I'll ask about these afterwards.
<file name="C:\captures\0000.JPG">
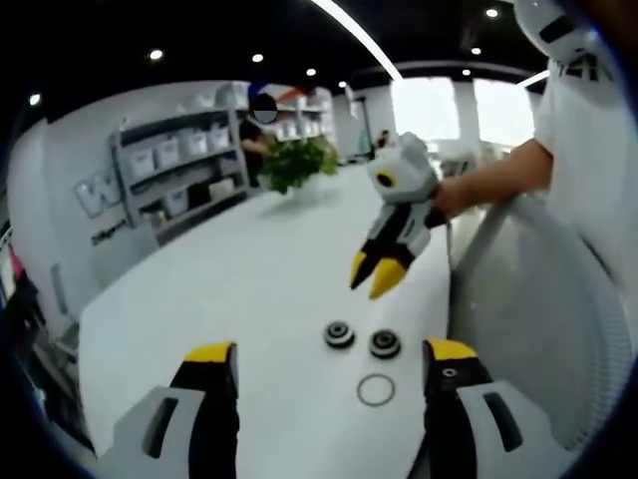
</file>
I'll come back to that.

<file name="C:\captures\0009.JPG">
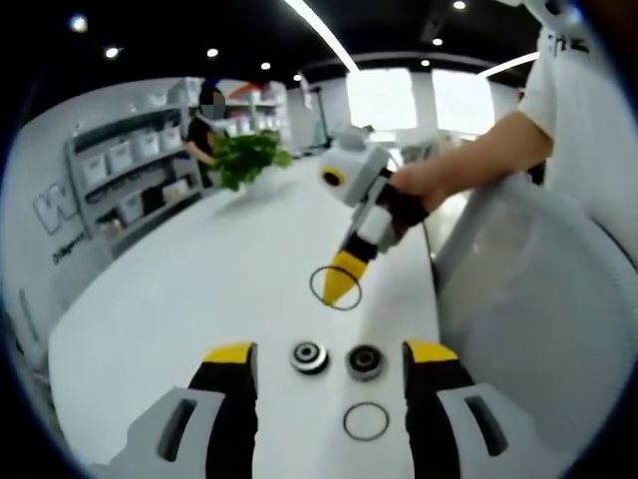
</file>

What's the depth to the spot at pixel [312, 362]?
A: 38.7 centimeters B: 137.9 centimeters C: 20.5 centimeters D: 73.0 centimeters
C
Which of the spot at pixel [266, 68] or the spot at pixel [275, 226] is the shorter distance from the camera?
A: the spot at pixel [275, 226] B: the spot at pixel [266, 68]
A
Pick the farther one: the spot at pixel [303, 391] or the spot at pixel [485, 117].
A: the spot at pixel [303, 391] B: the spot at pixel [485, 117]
B
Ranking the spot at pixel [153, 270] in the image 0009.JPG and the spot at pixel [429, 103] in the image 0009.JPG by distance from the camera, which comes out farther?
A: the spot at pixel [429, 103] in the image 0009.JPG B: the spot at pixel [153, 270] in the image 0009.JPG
A
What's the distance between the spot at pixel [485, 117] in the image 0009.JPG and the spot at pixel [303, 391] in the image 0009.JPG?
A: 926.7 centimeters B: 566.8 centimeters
B
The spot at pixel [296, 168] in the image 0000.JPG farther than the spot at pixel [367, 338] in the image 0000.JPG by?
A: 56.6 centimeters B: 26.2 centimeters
A
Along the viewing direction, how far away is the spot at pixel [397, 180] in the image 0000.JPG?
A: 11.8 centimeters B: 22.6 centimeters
B
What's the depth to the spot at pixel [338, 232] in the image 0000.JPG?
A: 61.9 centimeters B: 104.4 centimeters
A
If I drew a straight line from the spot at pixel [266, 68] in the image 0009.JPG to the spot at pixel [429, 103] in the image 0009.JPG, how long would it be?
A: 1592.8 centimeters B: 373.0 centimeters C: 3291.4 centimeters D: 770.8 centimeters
B
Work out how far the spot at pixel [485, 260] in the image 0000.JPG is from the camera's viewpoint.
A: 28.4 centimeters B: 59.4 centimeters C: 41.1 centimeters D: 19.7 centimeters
A
